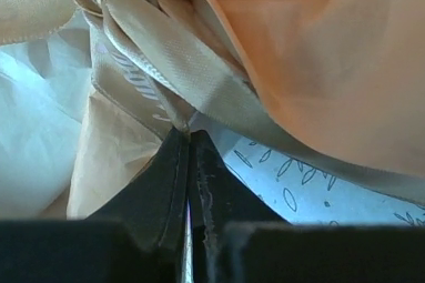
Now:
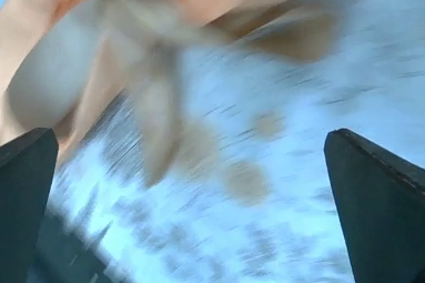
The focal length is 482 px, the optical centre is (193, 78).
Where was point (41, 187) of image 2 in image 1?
on the gripper
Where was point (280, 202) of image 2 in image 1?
out of view
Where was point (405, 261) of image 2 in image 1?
on the gripper
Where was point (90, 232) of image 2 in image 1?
out of view
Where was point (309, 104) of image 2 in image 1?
out of view
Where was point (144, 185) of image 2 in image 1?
hidden
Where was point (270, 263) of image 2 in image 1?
out of view
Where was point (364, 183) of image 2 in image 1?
on the gripper
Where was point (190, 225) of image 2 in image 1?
out of view
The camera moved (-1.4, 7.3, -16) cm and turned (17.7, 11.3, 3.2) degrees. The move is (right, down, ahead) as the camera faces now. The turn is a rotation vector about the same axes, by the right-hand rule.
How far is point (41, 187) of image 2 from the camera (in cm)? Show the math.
In image 1: it moves with the camera, so can't triangulate
Depth ≈ 13.6 cm
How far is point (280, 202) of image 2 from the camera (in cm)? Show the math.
In image 1: out of view, so can't triangulate
Depth ≈ 27.9 cm
